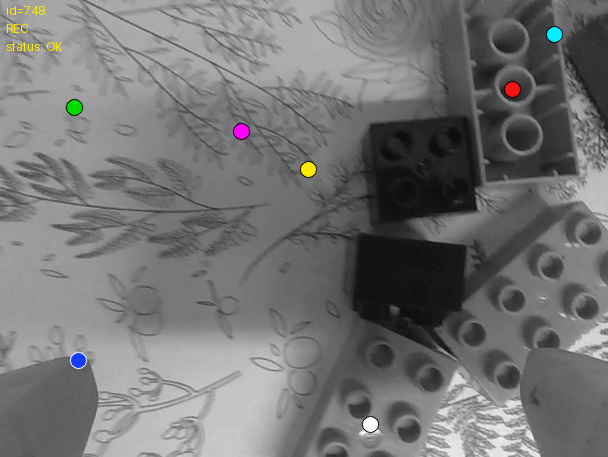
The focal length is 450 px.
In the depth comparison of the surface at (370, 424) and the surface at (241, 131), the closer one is the surface at (370, 424).
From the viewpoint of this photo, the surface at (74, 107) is 162 millimetres away.
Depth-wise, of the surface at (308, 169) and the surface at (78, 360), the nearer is the surface at (78, 360).
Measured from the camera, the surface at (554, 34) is 144 millimetres away.
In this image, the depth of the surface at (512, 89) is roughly 150 millimetres.
